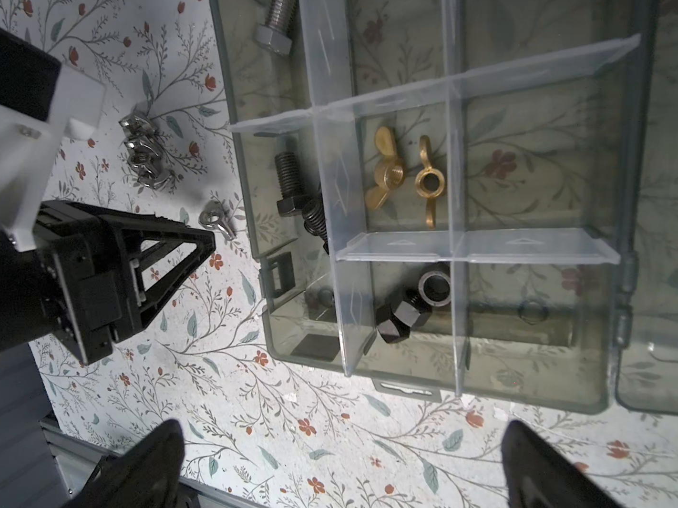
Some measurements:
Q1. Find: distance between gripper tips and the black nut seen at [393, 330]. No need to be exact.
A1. Approx. 12 centimetres

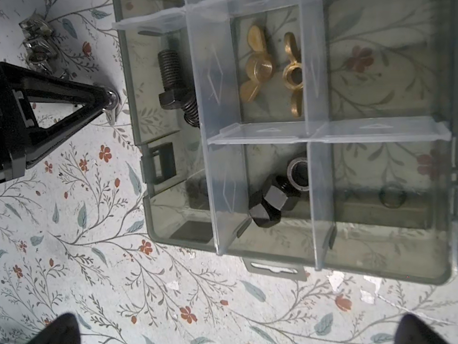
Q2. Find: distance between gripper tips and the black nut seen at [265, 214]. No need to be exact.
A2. Approx. 13 centimetres

